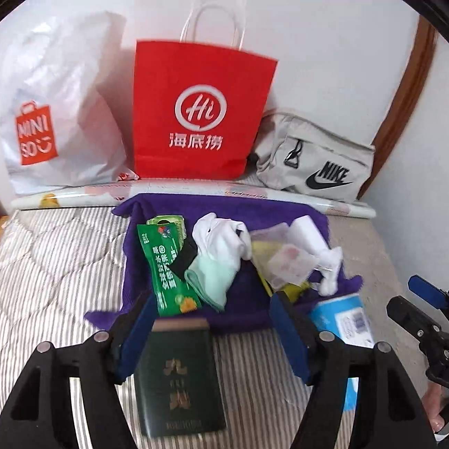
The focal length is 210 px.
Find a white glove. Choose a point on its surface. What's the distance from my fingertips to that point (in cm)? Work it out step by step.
Where the fingertips would meet: pixel (213, 294), depth ≈ 13.1 cm
White glove: pixel (221, 241), depth ≈ 27.1 cm
Forward = object depth − fingertip depth = 27.1 − 13.1 = 14.0 cm
Right of the fingertips ≈ 0.9 cm
Down from the fingertips ≈ -3.1 cm
Total distance = √(forward² + right² + down²) = √(14.0² + 0.9² + (-3.1)²) = 14.4 cm
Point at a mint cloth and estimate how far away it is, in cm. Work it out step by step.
Pixel: (213, 276)
Edges: (204, 301), (229, 219)
Apparent span = √((229 − 204)² + (301 − 219)²) = 86 px
Actual span ≈ 11.2 cm
Depth = focal length × actual span / apparent span = 210 × 11.2 / 86 = 27.3 cm
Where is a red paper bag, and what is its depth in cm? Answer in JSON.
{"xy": [200, 114], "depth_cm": 30.8}
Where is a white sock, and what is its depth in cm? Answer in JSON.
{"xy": [329, 266], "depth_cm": 28.5}
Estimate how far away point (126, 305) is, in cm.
20.9
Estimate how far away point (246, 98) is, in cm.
29.6
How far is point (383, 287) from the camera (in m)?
0.357
